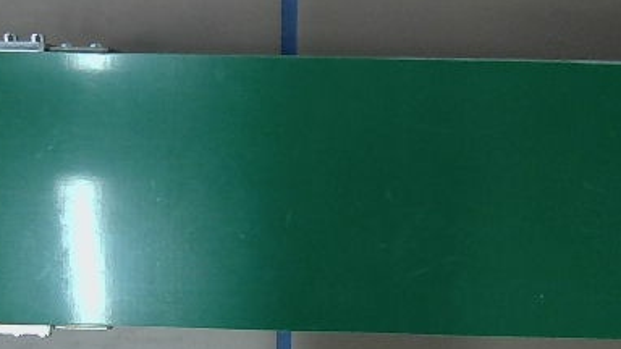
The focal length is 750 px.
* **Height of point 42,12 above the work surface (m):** 0.000
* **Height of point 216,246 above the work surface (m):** 0.069
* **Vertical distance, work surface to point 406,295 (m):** 0.069
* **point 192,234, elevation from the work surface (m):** 0.069
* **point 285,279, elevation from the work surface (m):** 0.070
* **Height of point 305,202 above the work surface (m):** 0.069
